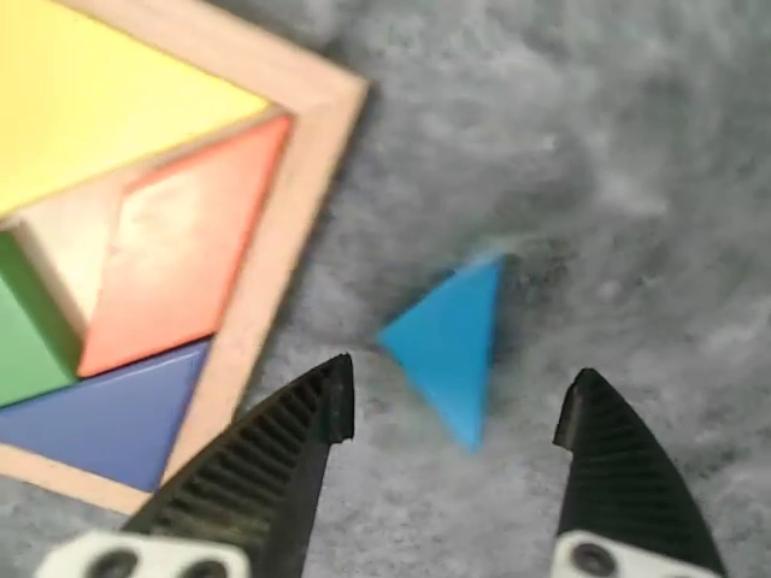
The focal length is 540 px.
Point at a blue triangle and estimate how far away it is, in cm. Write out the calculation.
Pixel: (452, 343)
Edges: (382, 328), (491, 345)
Span in the image = √((491 − 382)² + (345 − 328)²) = 110 px
True span ≈ 2.4 cm
Distance = focal length × true span / span in the image = 540 × 2.4 / 110 = 11.8 cm
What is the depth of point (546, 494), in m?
0.15
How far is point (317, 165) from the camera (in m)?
0.10
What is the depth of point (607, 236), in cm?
11.9
